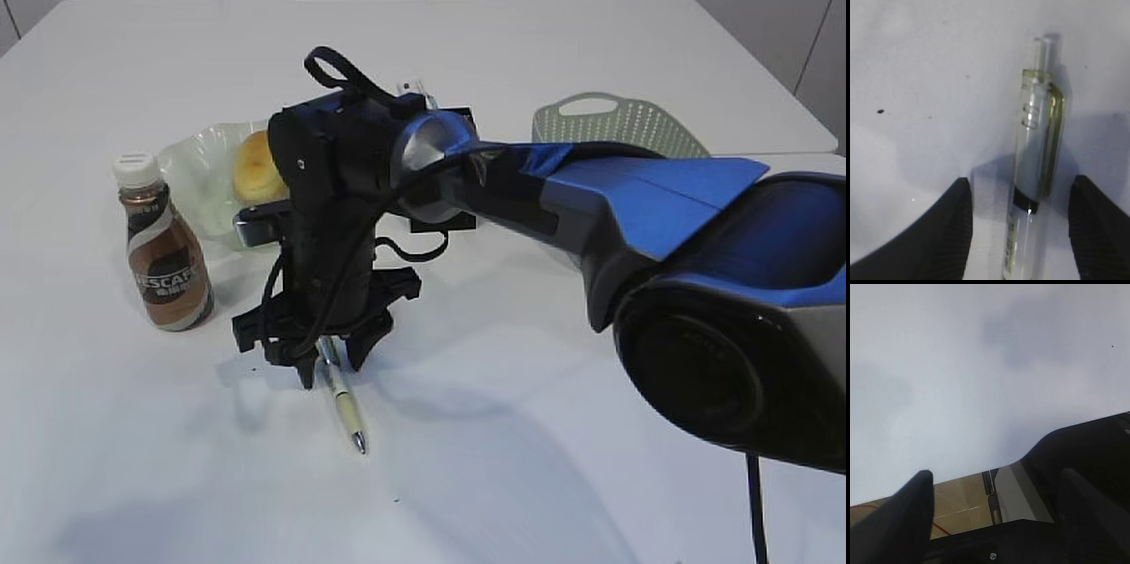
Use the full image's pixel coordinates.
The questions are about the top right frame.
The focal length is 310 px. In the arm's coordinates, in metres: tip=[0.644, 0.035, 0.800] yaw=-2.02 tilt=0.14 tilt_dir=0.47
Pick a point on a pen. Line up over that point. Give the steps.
Pen: pixel (1033, 171)
Where the gripper would land: (1018, 184)
Offset right in the image ≈ 0.006 m
Offset up in the image ≈ 0.009 m
Image right, in the arm's axes = (cos(yaw), sin(yaw)) = (cos(-2.02), sin(-2.02)) = (-0.434, -0.901)
Image up, in the arm's axes = (-sin(yaw), cos(yaw)) = (0.901, -0.434)
Move = offset right * image right + offset up * image up = 0.006 * (-0.434, -0.901) + 0.009 * (0.901, -0.434) = (0.006, -0.009) m
Goal = tip + move = (0.644, 0.035) + (0.006, -0.009) = (0.650, 0.026) m
Distance to move = sqrt(0.006^2 + (-0.009)^2) = 0.011 m
Already lined up (within 0.02 m)? 0.011 < 0.02, so yes
